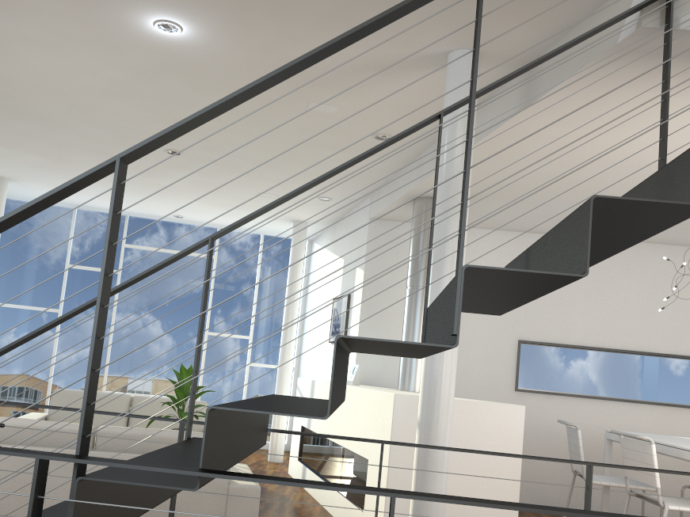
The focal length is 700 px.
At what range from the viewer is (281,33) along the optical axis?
320 centimetres

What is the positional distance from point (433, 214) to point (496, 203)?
2716 millimetres

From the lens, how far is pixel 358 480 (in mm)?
4050

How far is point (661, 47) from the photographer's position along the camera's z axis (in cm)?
259

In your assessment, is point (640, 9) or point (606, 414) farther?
point (606, 414)

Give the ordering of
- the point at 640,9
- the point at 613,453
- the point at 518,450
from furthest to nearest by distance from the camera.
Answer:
the point at 613,453 → the point at 518,450 → the point at 640,9

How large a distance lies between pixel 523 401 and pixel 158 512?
3.25 metres

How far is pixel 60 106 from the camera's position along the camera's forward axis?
14.5 feet

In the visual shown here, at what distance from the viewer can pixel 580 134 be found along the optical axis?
11.5ft

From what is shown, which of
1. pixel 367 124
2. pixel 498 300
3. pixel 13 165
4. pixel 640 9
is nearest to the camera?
pixel 498 300

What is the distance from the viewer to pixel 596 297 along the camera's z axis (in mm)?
5641

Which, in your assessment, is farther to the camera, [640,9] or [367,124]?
[367,124]

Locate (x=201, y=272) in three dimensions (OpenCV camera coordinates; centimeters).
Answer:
(-161, 16, 785)

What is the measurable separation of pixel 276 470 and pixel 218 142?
3036mm

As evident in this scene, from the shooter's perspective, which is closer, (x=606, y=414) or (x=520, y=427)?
(x=520, y=427)

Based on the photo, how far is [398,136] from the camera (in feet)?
7.82

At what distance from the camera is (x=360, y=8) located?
2.92 meters

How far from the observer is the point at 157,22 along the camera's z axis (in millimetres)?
3190

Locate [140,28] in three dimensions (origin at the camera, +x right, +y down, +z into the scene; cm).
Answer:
(-94, -106, 327)

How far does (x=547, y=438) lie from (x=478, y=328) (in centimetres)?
100

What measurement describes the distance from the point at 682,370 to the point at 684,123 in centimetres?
302

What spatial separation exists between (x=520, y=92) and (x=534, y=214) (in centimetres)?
194

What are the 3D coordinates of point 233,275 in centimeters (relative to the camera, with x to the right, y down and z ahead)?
(-127, 20, 794)
